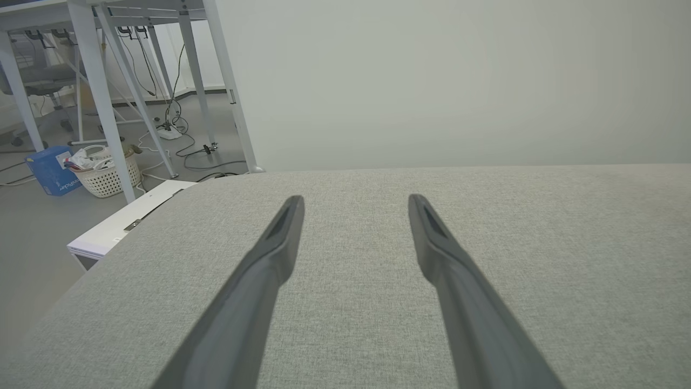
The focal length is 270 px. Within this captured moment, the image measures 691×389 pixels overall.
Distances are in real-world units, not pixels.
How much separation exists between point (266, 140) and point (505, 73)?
58.3 centimetres

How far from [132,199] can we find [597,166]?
1.396 meters

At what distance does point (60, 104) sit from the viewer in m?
2.058

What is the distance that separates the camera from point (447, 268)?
7.5 centimetres

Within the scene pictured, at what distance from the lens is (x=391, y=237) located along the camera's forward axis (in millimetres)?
291

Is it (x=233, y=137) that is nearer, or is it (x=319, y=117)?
(x=319, y=117)

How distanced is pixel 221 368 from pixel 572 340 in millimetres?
250

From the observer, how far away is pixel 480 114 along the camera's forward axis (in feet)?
1.949

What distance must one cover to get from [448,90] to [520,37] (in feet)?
0.527

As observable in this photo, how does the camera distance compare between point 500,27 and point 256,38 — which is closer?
point 500,27

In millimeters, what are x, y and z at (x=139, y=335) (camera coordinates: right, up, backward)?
(-179, -131, -221)

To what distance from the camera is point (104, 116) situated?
33.64 inches

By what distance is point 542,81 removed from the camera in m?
0.540

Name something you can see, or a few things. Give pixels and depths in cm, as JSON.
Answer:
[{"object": "basket", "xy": [106, 172], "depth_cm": 113.3}]

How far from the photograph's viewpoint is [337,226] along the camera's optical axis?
315 mm

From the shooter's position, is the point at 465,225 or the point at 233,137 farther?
the point at 233,137

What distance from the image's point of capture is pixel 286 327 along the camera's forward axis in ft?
0.708

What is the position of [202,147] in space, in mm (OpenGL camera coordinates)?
(-878, 236, -1617)
